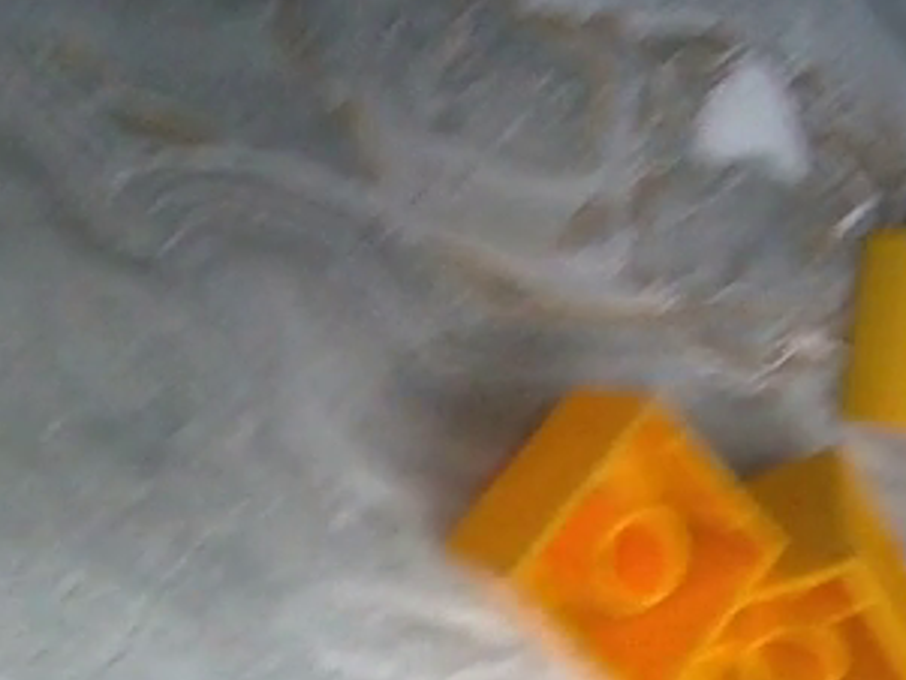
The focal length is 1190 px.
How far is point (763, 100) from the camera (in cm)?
18.5
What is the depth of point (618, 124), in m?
0.175
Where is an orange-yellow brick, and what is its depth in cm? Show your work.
Location: (612, 522)
Edges: (521, 449), (721, 621)
Size in the image = √((721 - 521)² + (621 - 449)²) = 264 px
Actual size ≈ 3.6 cm
Distance = focal length × actual size / size in the image = 1190 × 3.6 / 264 = 16.2 cm
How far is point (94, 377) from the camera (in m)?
0.148
